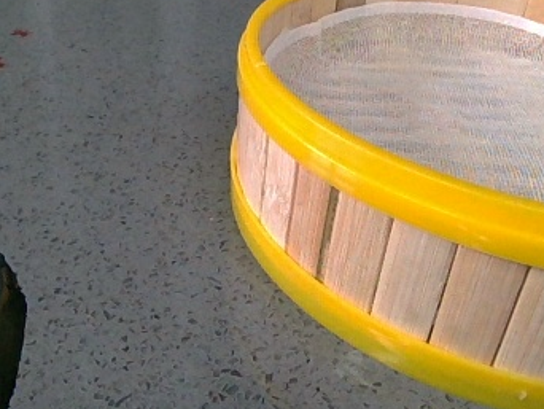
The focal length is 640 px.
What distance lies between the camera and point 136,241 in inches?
9.35

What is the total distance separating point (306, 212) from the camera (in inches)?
7.80

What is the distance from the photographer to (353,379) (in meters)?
0.196

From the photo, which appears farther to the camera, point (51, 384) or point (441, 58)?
point (441, 58)

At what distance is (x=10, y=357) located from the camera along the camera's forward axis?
9.2 centimetres

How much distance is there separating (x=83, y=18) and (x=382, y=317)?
1.082 feet

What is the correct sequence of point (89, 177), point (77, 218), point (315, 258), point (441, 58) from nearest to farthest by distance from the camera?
point (315, 258) < point (77, 218) < point (89, 177) < point (441, 58)

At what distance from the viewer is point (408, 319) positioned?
0.611 feet

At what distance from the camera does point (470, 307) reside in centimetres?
17.5

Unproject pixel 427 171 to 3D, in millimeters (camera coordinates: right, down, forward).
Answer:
(40, -9, 170)

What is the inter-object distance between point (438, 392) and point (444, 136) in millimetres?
114

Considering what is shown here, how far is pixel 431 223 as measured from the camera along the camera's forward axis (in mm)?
167

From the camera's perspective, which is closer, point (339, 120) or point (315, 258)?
point (315, 258)

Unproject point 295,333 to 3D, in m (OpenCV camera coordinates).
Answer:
(0.007, 0.041, 0.208)

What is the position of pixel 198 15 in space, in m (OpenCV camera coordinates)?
(-0.053, -0.135, 0.444)

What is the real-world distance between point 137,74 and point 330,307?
0.693ft

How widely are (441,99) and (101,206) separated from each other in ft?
0.525

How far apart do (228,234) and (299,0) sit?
118 mm

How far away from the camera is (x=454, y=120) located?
0.279 meters

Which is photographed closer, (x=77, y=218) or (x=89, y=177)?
(x=77, y=218)

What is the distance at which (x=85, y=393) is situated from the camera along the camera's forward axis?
0.181 metres

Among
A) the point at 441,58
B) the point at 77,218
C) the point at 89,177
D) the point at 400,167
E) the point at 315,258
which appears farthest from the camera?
the point at 441,58
